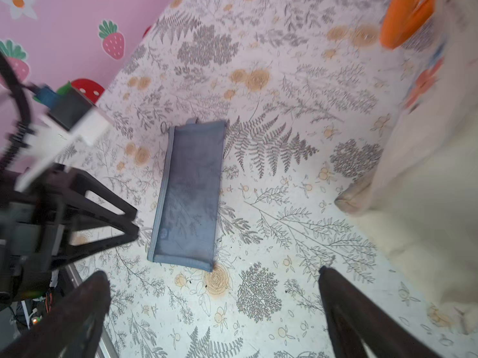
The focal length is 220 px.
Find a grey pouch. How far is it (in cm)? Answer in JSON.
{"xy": [185, 219], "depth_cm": 35.6}
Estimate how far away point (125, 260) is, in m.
0.375
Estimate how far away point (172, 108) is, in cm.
45.5
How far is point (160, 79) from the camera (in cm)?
50.0
